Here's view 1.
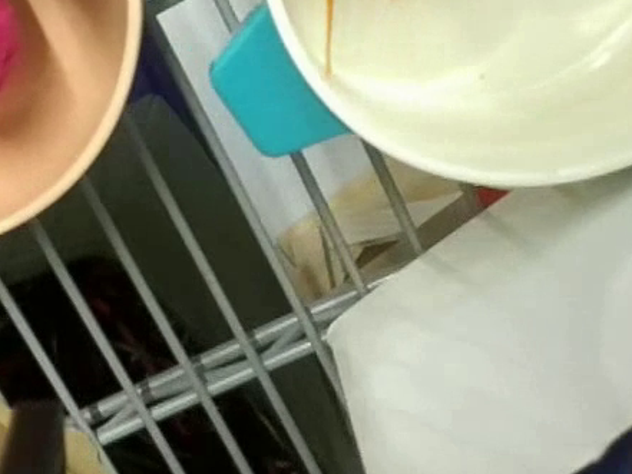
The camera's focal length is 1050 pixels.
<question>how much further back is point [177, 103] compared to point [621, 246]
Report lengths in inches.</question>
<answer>2.0</answer>
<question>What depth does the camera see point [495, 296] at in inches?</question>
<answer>10.6</answer>
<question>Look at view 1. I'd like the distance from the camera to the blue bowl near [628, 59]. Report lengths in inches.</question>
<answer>11.6</answer>
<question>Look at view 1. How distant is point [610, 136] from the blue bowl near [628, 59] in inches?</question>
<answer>1.2</answer>
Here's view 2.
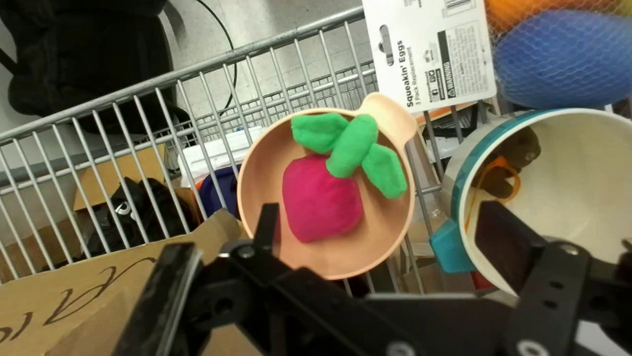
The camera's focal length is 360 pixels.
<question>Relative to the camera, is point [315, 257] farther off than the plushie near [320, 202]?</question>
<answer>Yes.</answer>
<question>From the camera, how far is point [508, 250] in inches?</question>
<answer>5.3</answer>
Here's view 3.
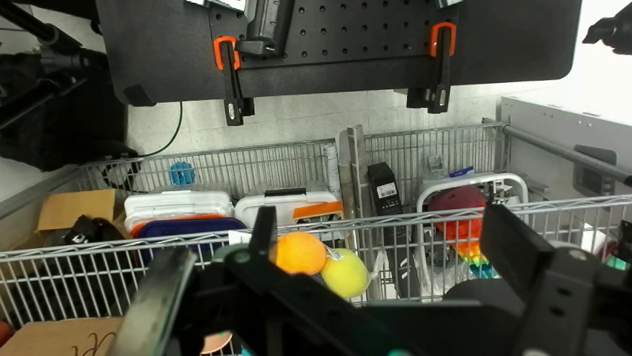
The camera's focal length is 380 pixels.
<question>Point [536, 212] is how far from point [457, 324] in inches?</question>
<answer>23.6</answer>
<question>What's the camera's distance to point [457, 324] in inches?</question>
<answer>3.5</answer>
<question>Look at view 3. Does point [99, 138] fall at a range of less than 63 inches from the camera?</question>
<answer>Yes.</answer>
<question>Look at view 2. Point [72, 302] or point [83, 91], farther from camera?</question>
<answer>point [83, 91]</answer>
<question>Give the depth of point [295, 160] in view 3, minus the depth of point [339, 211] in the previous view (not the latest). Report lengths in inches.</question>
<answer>40.1</answer>
